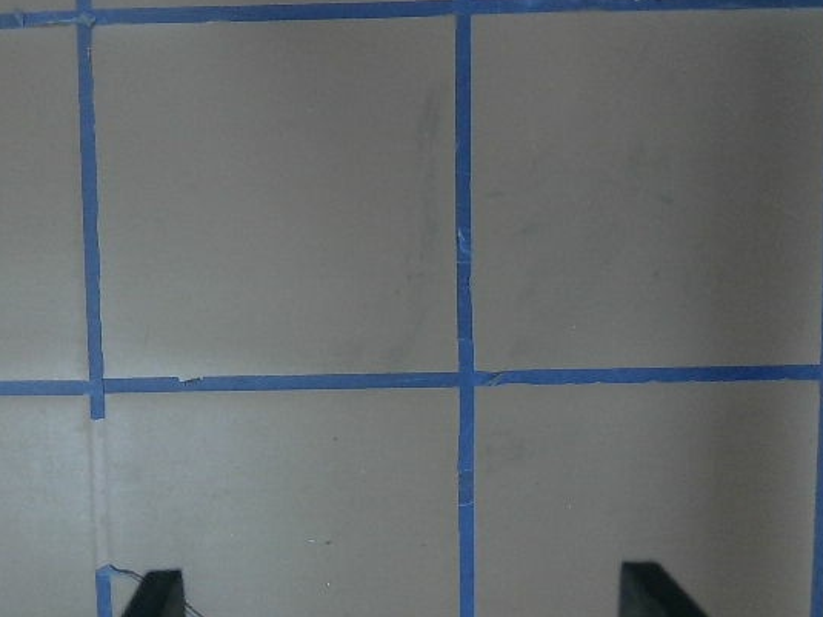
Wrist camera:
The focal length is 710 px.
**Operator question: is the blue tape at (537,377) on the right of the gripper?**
Yes.

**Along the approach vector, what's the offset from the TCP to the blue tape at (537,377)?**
~312 millimetres.

